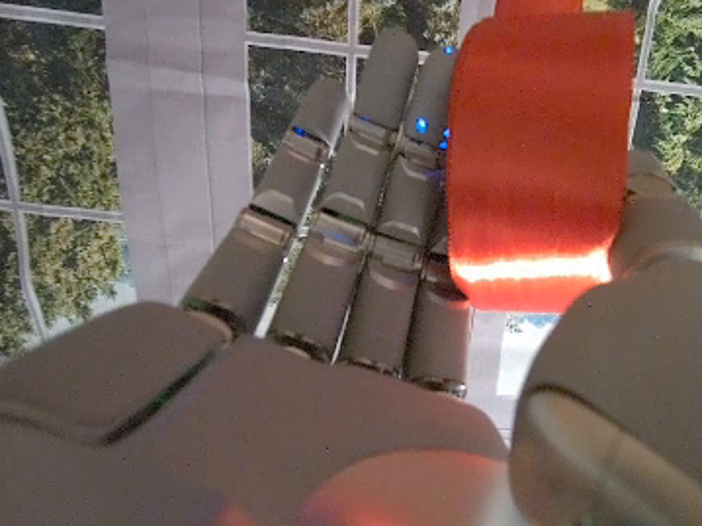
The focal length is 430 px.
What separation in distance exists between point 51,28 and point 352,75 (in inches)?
12.70

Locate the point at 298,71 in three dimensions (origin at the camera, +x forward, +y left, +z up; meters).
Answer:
(0.506, 0.054, 0.199)

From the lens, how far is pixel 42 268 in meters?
0.630

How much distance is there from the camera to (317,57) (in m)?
0.498

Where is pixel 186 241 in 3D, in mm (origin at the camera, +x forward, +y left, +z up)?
(591, 196, 25)

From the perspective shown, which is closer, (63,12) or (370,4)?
(370,4)

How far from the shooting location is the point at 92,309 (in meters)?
0.641

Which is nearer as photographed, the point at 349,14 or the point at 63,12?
the point at 349,14

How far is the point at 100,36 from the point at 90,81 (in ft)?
0.155

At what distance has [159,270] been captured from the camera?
1.999 feet

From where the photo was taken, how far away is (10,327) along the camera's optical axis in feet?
2.182

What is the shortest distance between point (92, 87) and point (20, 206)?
0.170 metres

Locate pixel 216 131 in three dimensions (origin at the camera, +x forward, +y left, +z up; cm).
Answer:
(54.3, 14.9, 14.1)

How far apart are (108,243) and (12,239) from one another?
0.114 m

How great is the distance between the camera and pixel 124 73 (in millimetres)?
540

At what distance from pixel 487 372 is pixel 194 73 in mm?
495

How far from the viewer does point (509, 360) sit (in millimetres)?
571

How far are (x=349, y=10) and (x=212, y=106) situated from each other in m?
0.185

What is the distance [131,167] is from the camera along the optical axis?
570 mm

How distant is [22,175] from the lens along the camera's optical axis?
0.596 metres
